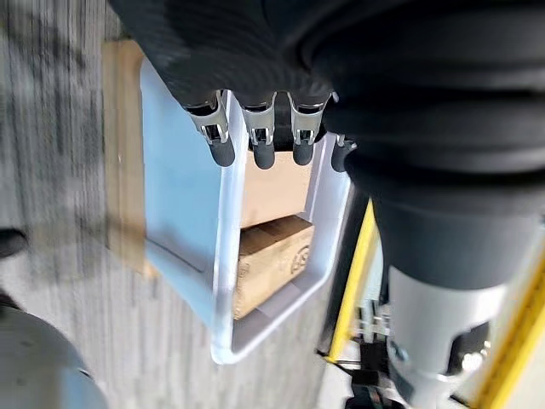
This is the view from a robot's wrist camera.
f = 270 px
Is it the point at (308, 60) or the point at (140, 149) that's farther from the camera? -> The point at (140, 149).
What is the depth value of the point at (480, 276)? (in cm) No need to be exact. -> 6 cm.
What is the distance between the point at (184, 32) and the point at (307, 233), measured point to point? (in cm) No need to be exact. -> Roughly 54 cm.
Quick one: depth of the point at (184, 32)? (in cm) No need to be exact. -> That's 7 cm.
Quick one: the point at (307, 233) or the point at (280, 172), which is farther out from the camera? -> The point at (307, 233), I'd say.
